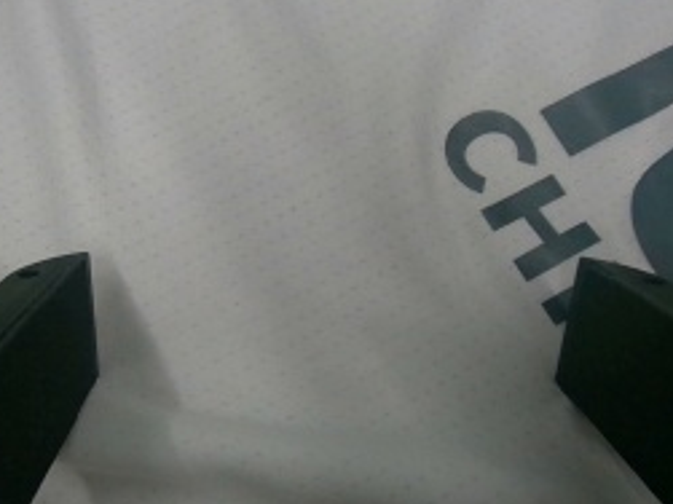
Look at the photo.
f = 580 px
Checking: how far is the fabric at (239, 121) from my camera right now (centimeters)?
I'd estimate 15.1 centimeters.
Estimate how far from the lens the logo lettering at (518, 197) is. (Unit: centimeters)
About 15.5 centimeters.
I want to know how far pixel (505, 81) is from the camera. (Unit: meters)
Pixel (505, 81) sits about 0.162 meters away.
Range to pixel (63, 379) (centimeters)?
Roughly 8.6 centimeters.
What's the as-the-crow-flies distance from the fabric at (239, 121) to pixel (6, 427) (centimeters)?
They're about 10.0 centimeters apart.
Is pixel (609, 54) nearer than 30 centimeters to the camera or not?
yes
